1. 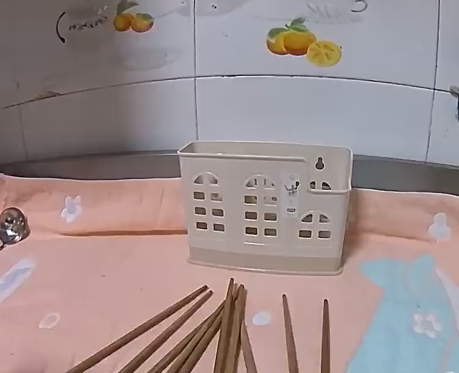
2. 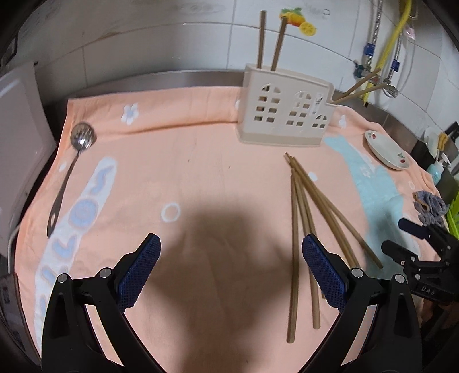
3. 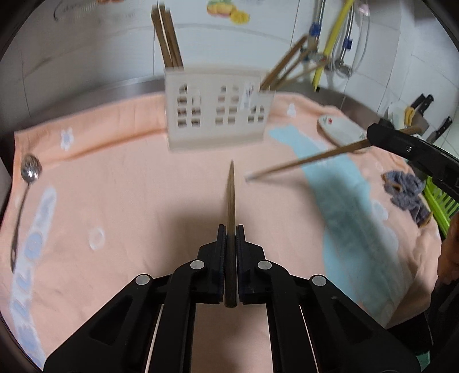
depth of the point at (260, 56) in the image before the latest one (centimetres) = 20.1
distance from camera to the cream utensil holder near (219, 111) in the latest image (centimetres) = 26.4
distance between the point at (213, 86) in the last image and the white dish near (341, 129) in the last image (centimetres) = 43.9
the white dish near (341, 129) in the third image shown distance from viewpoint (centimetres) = 45.8
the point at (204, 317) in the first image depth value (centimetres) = 36.3
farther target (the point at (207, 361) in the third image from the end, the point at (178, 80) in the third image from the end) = point at (178, 80) in the third image from the end
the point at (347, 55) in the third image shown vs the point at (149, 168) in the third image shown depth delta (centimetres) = 13.0
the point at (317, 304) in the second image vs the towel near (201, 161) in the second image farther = towel near (201, 161) in the second image
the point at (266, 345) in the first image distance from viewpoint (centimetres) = 31.9
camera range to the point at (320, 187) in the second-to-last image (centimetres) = 26.6
